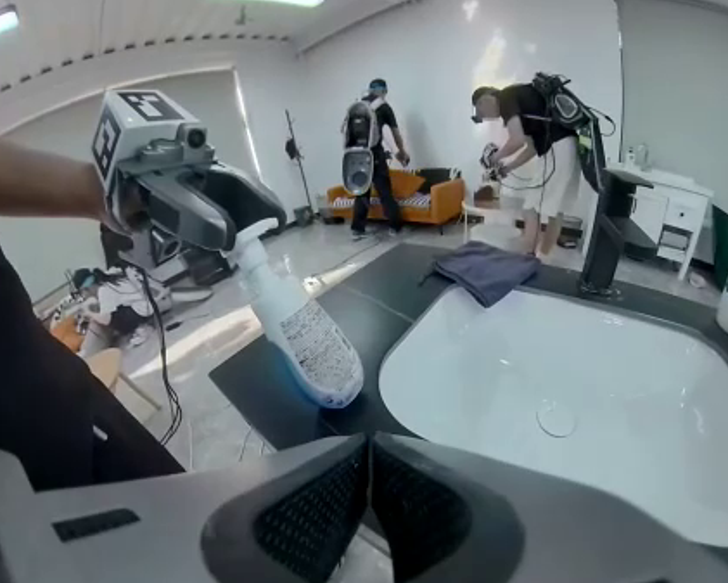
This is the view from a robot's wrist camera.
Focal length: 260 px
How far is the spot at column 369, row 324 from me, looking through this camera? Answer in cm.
35.1cm
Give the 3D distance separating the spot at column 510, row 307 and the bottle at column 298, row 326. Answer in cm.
31.3cm
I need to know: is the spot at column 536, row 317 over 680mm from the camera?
no
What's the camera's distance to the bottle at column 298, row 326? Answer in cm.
20.7cm
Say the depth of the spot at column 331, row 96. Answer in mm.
3239mm
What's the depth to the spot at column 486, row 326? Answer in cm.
35.1cm
